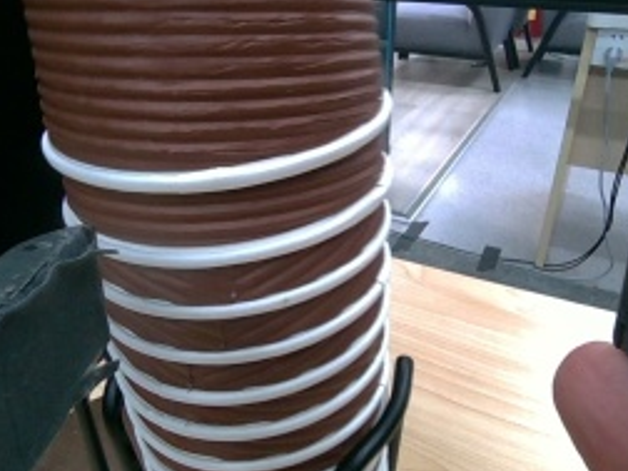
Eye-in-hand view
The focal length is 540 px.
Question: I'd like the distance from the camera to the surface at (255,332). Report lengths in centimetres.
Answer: Roughly 12.5 cm

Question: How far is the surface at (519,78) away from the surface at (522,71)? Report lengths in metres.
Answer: Roughly 0.190 m

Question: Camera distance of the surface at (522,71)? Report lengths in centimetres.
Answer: Roughly 342.6 cm

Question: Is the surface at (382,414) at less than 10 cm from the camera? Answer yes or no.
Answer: No

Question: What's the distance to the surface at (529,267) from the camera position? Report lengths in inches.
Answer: Roughly 62.4 in

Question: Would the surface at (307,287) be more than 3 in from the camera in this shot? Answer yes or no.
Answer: Yes

